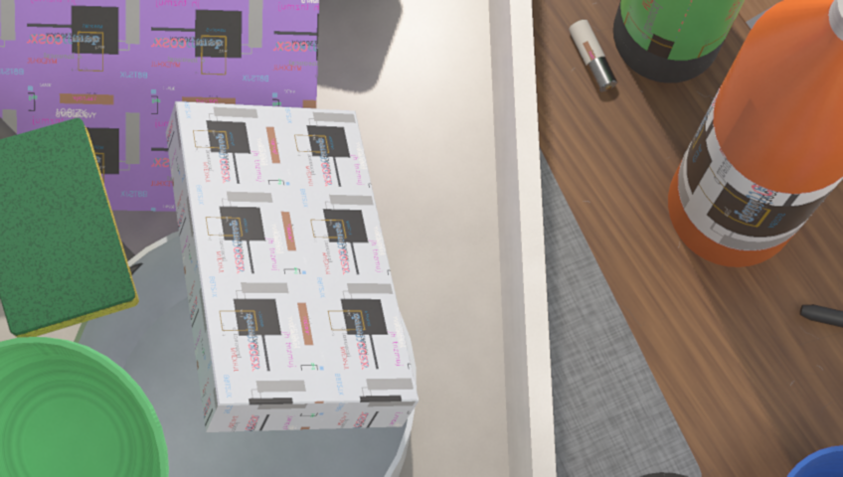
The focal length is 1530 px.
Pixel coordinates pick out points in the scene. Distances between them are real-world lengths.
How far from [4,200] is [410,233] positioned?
0.278m

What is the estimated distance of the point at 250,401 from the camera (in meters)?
0.779

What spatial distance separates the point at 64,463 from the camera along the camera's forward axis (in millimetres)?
848

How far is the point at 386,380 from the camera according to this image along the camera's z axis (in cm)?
81.3

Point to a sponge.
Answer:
(58, 234)

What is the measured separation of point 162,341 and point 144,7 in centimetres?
21.6

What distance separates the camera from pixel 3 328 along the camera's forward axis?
0.995m

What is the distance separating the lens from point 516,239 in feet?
2.876

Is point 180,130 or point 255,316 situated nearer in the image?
point 255,316

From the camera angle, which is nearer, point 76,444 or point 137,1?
point 76,444

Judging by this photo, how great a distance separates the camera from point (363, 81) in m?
1.048

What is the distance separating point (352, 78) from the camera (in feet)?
3.441

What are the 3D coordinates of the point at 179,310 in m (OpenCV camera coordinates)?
(-0.158, 0.047, 0.996)

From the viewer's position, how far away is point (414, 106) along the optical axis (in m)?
1.043

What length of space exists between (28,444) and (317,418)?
171mm

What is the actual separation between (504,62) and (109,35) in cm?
24.1

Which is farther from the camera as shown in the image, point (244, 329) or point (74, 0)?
point (74, 0)

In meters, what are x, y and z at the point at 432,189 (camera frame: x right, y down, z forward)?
(0.008, -0.033, 1.027)
